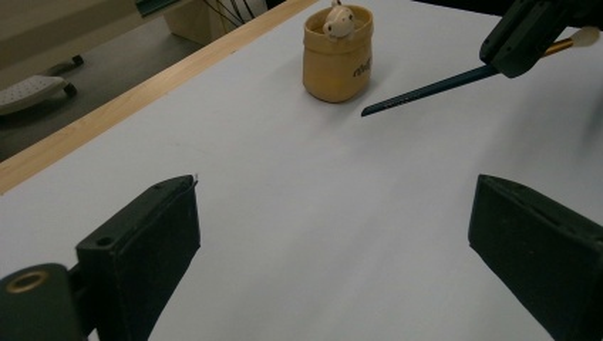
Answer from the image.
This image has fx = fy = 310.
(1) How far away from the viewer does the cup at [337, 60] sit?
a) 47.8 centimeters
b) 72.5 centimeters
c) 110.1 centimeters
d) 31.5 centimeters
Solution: d) 31.5 centimeters
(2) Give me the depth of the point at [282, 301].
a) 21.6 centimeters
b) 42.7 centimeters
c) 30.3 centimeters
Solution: a) 21.6 centimeters
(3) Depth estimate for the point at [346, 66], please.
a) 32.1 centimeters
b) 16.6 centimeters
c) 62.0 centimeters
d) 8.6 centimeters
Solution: a) 32.1 centimeters
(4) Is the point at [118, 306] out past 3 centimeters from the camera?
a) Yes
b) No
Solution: a) Yes
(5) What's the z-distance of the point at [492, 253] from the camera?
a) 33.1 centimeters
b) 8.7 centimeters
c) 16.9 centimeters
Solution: b) 8.7 centimeters
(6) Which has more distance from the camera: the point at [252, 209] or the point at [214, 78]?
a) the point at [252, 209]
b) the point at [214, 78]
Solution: b) the point at [214, 78]
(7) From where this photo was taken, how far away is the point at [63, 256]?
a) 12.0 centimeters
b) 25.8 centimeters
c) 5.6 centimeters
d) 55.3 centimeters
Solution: b) 25.8 centimeters
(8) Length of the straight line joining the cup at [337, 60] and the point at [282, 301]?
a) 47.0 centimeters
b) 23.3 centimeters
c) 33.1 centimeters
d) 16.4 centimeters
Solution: b) 23.3 centimeters
